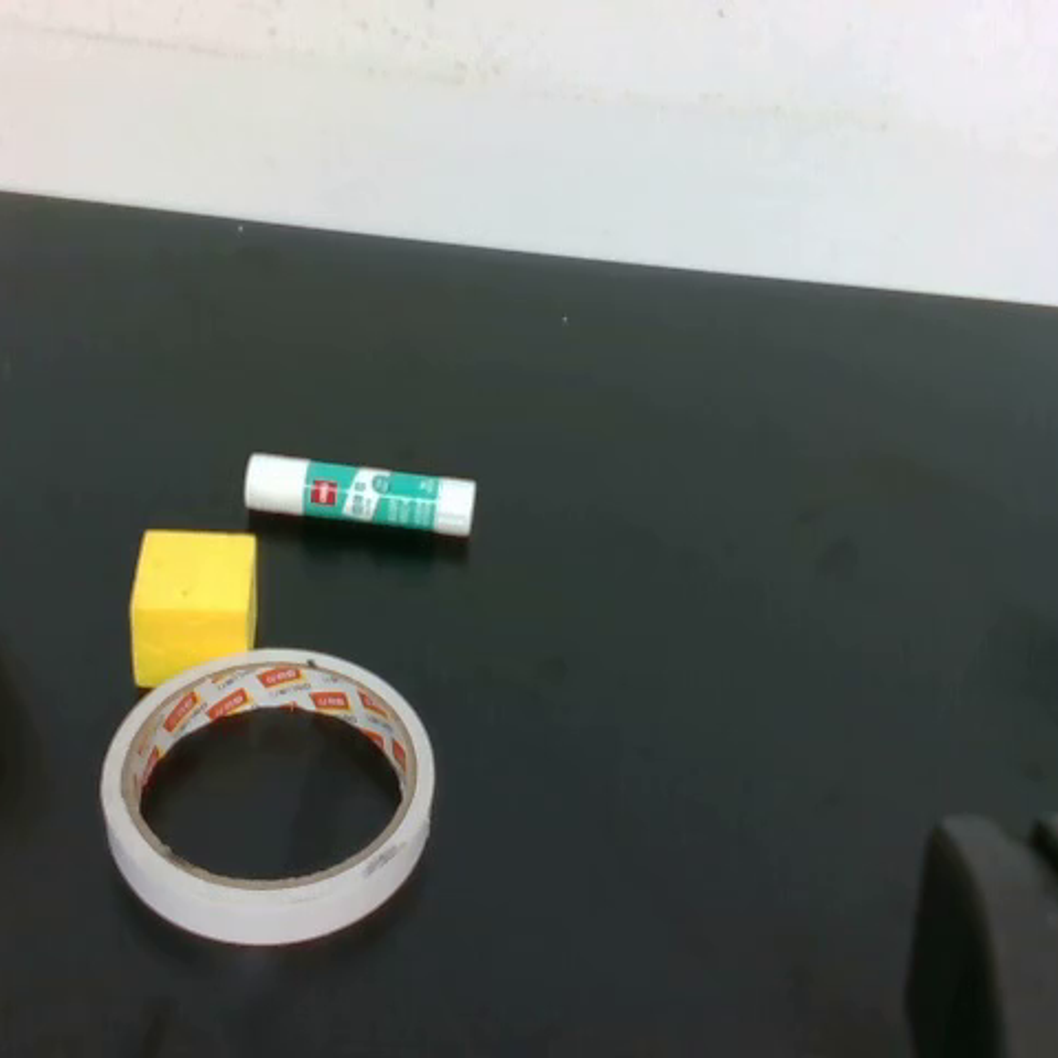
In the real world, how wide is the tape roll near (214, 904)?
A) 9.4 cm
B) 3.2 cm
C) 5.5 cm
A
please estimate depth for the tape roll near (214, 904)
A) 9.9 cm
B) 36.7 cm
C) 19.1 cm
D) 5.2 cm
B
